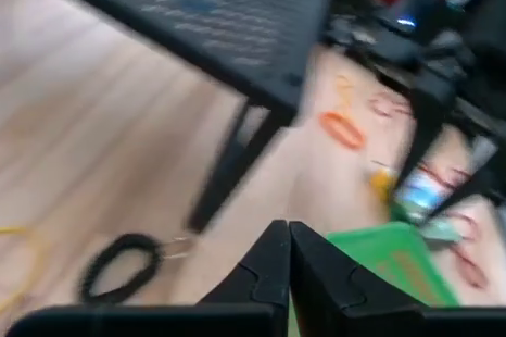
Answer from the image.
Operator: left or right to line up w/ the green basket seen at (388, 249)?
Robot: For the green basket seen at (388, 249), it's right.
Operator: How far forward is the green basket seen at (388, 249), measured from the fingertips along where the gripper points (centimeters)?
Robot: Approx. 15.8 centimeters.
